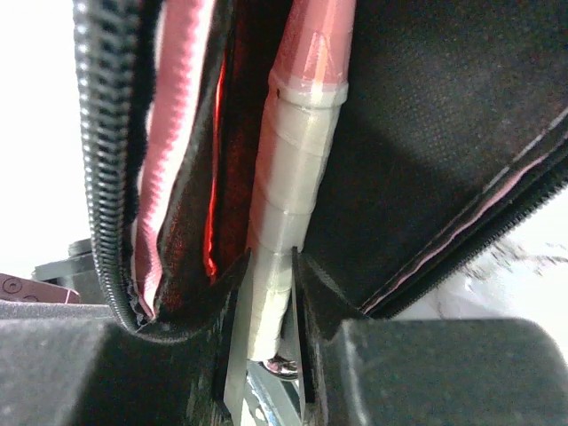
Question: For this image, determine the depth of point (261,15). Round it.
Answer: 4in

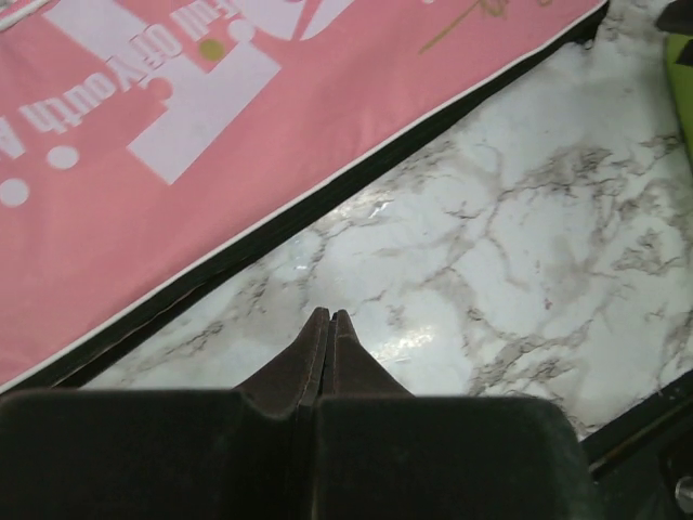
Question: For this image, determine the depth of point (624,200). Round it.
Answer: 14in

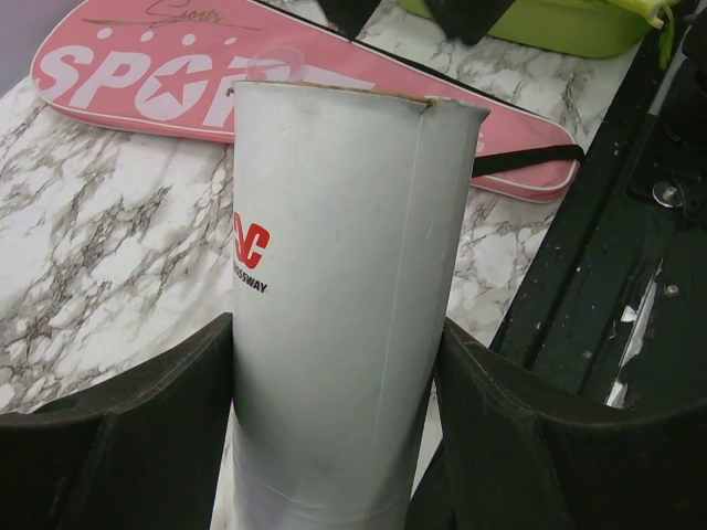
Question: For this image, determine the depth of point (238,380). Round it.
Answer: 5in

